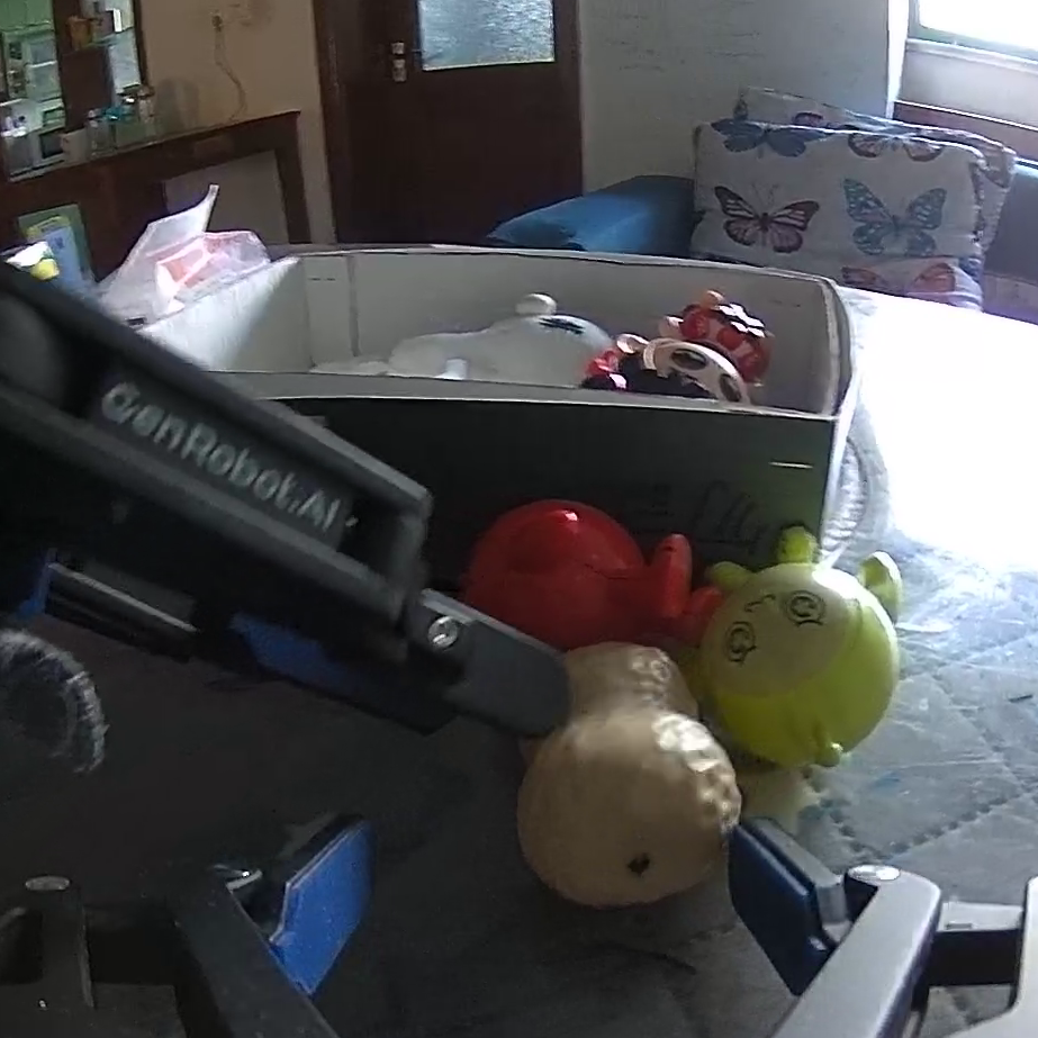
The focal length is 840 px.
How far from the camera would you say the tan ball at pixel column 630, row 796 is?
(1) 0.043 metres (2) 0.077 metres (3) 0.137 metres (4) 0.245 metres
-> (3)
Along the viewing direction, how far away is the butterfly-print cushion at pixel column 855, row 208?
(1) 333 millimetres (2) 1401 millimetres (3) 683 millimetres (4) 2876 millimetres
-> (2)
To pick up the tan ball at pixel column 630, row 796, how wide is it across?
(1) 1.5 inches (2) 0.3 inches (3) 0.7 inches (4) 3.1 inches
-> (1)
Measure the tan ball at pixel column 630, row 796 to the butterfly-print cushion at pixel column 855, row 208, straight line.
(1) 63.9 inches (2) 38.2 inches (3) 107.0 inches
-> (1)
